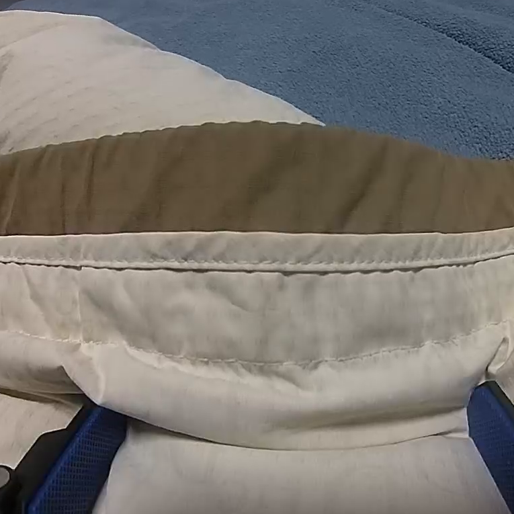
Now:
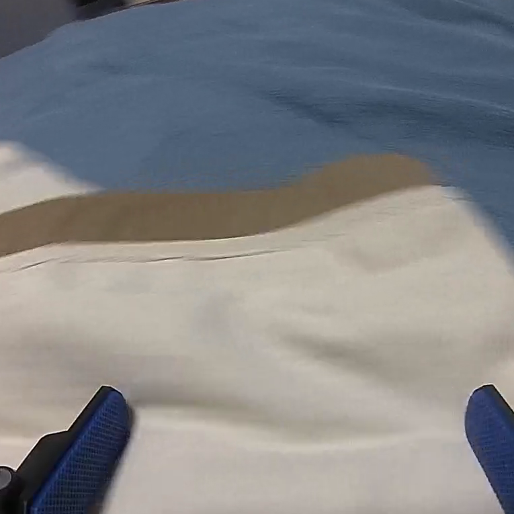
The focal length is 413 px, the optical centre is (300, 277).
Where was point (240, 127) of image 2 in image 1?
[407, 53]
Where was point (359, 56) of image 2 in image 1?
out of view
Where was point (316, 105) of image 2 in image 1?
[493, 49]
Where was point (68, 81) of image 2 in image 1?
out of view
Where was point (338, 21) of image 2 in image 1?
out of view
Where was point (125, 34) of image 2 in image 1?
out of view
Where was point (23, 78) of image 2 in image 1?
out of view
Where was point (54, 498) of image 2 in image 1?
on the gripper
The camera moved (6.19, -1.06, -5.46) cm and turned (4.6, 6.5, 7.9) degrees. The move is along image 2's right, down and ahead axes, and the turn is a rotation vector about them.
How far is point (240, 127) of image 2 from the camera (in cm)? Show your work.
Match in image 1: (407, 53)
Lens distortion: too large to triangulate
Depth by eye: about 27.2 cm
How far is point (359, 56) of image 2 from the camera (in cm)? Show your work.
Match in image 1: out of view, so can't triangulate
Depth by eye: about 31.4 cm
